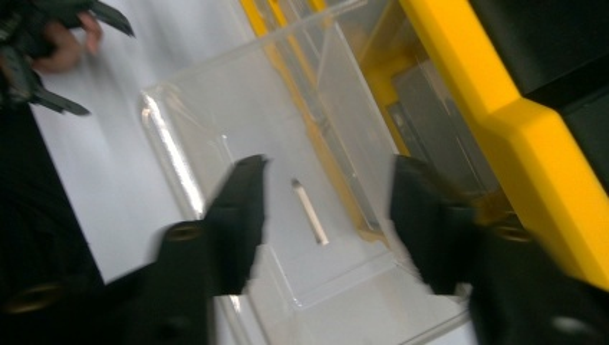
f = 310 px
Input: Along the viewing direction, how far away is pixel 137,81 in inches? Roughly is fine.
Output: The depth is 16 inches.
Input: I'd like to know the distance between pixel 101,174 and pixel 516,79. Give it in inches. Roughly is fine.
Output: Straight line: 17 inches.
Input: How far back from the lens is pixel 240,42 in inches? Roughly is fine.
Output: Its depth is about 16 inches.
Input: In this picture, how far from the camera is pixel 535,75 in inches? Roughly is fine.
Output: 4 inches, roughly.
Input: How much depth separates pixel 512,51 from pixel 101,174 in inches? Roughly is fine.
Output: 11 inches more distance.
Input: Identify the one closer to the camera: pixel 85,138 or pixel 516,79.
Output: Pixel 516,79 is closer to the camera.
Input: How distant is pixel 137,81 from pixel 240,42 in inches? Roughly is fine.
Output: That's roughly 6 inches.
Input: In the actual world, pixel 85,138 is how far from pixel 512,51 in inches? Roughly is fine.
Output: I get 18 inches.
